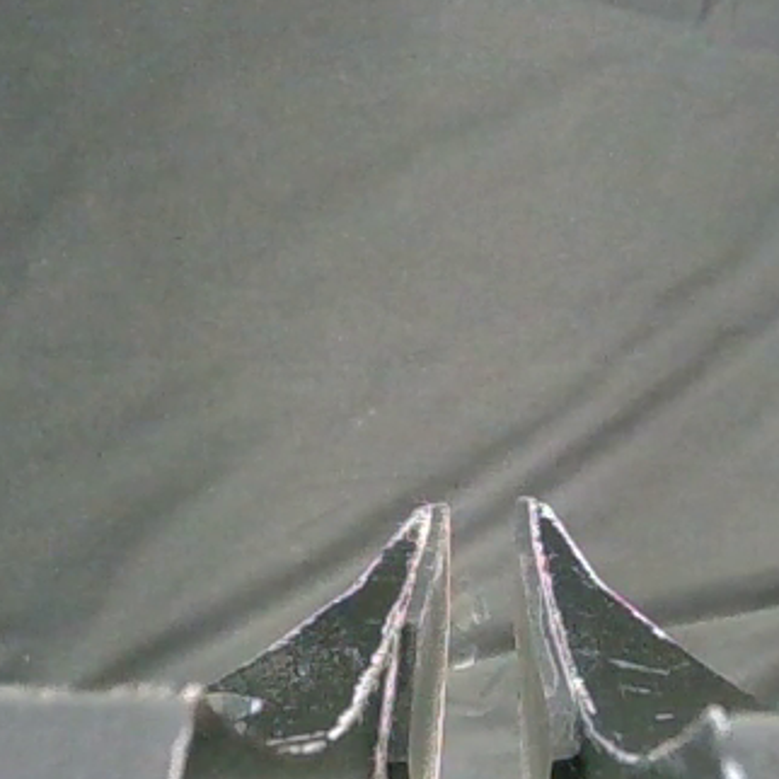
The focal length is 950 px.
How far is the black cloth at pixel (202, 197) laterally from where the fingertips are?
Just about 0.072 meters left.
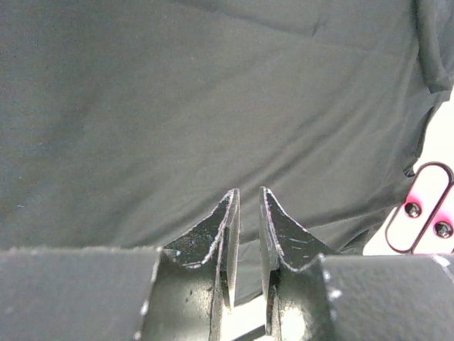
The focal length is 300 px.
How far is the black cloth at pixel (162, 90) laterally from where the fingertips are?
Just about 0.067 meters left.
